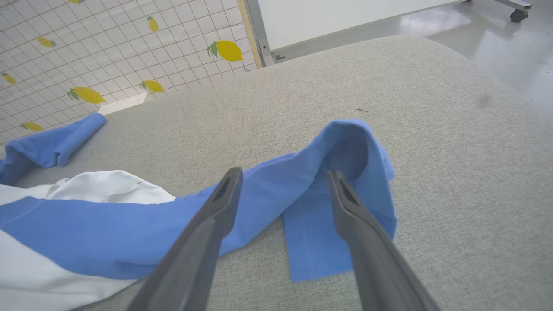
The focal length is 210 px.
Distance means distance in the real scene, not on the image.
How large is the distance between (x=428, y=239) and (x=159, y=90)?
973 mm

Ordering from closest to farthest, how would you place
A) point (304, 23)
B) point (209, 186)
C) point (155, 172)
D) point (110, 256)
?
1. point (110, 256)
2. point (209, 186)
3. point (155, 172)
4. point (304, 23)

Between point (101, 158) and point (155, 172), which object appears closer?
point (155, 172)

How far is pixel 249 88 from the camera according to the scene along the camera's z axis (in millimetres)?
332

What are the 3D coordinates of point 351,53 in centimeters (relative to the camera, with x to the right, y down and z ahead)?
(12.2, -16.5, 34.8)

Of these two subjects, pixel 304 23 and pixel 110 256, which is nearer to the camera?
pixel 110 256

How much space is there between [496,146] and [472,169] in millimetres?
44

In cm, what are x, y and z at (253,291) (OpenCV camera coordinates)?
(-1.8, 10.4, 15.9)

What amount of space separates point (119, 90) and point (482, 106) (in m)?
1.06

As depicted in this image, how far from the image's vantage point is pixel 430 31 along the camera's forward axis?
37.32 inches

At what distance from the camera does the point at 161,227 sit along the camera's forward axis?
0.17 m

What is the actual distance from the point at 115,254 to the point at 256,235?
0.11 meters

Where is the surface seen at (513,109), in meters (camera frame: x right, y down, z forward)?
(0.266, -0.051, 0.230)

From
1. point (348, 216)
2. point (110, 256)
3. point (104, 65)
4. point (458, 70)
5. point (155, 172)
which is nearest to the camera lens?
point (348, 216)

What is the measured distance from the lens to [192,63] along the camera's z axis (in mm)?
801

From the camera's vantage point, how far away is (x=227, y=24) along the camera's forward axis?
0.72m

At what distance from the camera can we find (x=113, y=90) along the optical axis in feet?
2.69

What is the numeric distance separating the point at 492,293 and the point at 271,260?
15.3 centimetres

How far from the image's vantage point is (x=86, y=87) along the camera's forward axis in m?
0.79

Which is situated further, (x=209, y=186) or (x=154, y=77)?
(x=154, y=77)

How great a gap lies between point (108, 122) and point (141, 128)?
9.4 cm

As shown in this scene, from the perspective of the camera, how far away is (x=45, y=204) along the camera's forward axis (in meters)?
0.17

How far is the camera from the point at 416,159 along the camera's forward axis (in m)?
0.20
